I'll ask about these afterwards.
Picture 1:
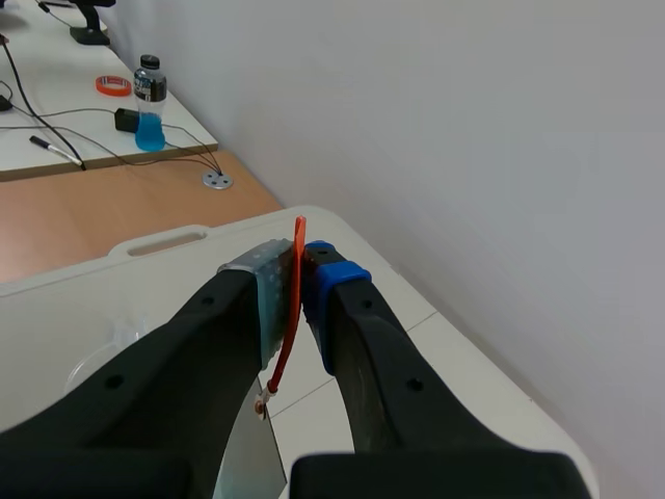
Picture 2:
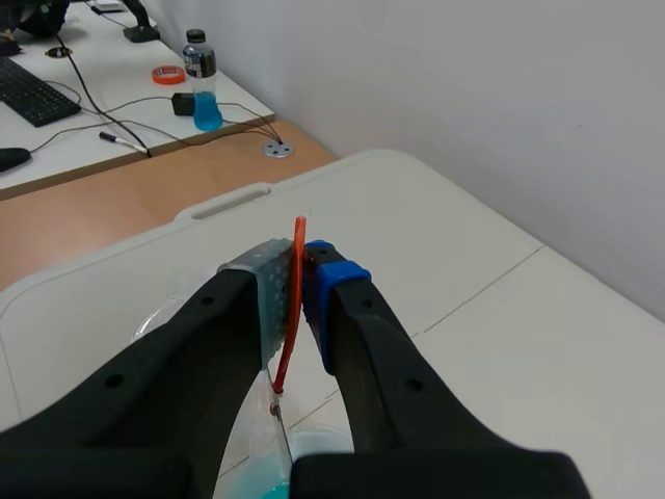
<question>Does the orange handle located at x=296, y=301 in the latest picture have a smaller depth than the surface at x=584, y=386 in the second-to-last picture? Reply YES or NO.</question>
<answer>YES.</answer>
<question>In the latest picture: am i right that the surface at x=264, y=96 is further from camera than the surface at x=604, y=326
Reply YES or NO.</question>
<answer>YES.</answer>
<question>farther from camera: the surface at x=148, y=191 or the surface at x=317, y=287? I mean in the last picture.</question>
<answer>The surface at x=148, y=191.</answer>
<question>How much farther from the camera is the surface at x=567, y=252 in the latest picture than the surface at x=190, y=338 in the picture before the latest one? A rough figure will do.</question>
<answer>54 centimeters.</answer>
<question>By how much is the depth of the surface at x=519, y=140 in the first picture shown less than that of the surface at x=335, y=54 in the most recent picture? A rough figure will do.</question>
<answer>26 centimeters.</answer>
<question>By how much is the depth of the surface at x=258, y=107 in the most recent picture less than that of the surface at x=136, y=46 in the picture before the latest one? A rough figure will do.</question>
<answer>23 centimeters.</answer>
